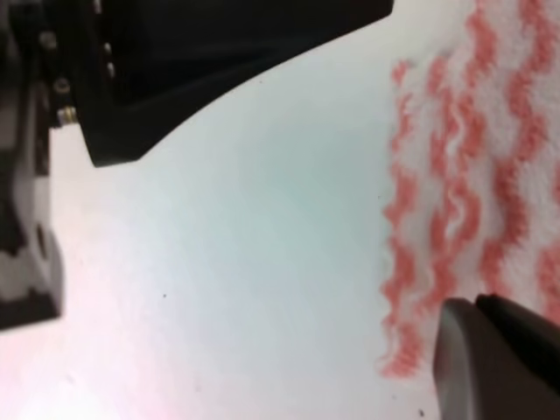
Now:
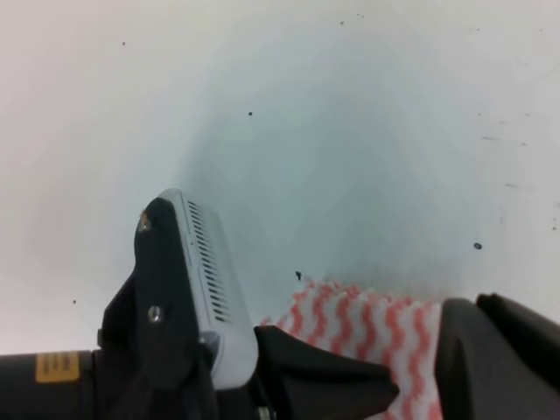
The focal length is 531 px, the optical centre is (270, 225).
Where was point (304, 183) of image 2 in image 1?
out of view
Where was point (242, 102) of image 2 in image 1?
out of view
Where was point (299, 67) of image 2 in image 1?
out of view
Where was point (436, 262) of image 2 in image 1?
out of view
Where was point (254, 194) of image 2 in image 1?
out of view
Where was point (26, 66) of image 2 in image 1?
out of view
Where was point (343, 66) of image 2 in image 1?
out of view
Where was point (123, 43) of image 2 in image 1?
out of view
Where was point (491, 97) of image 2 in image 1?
out of view
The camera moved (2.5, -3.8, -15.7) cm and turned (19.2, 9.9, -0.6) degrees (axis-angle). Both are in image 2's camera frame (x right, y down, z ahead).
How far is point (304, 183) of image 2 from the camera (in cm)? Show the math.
In image 1: out of view, so can't triangulate
Estimated depth ≈ 33.6 cm
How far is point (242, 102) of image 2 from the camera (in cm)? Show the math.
In image 1: out of view, so can't triangulate
Estimated depth ≈ 37.1 cm
